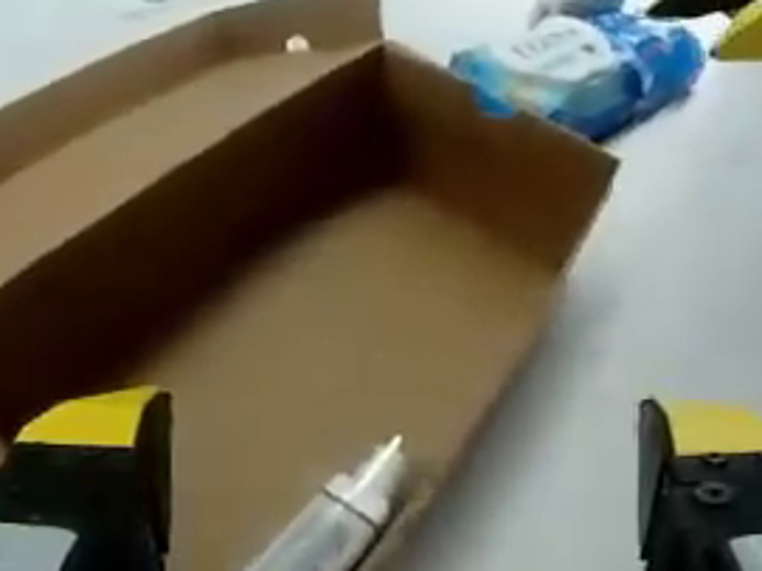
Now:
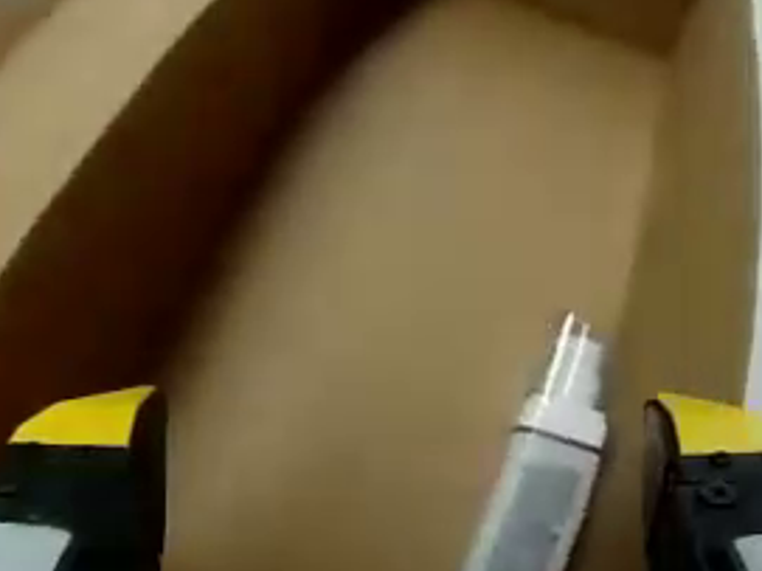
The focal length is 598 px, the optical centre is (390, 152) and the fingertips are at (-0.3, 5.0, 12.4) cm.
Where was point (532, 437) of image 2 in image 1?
[330, 500]
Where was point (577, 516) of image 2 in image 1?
[344, 561]
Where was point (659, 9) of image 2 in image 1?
[555, 228]
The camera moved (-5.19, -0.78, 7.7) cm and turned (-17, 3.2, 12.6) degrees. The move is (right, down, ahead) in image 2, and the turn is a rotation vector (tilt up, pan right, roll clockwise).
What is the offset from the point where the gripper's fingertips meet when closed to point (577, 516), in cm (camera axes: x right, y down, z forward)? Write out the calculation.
In image 1: (344, 561)
Lens distortion: too large to triangulate
Estimated depth ≈ 13.6 cm
Right of the camera ≈ 5.1 cm
Down from the camera ≈ 10.0 cm
From the fingertips = (right, down, depth) − fingertips = (5.1, 10.0, 13.6) − (-0.3, 5.0, 12.4) = (5.4, 5.0, 1.2) cm
Between the fingers? no
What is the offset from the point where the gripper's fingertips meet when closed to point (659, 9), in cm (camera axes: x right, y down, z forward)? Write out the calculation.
In image 1: (555, 228)
Lens distortion: too large to triangulate
Estimated depth ≈ 25.3 cm
Right of the camera ≈ 12.5 cm
Down from the camera ≈ -6.7 cm
From the fingertips = (right, down, depth) − fingertips = (12.5, -6.7, 25.3) − (-0.3, 5.0, 12.4) = (12.8, -11.7, 12.9) cm
Between the fingers? no
